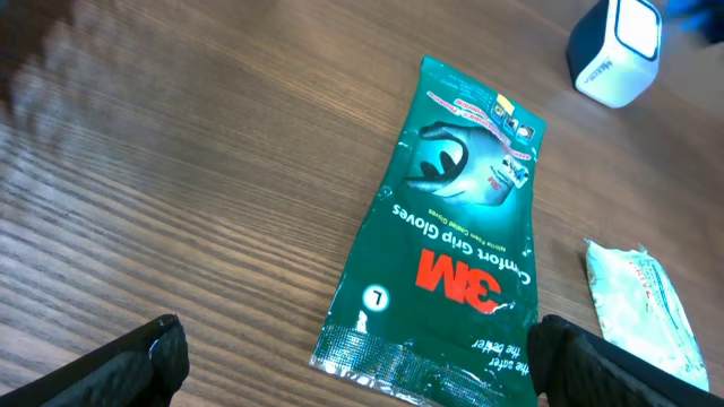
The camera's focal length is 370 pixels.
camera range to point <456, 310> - 0.228 m
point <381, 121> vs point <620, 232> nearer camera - point <381, 121>
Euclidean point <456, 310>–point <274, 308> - 0.110 m
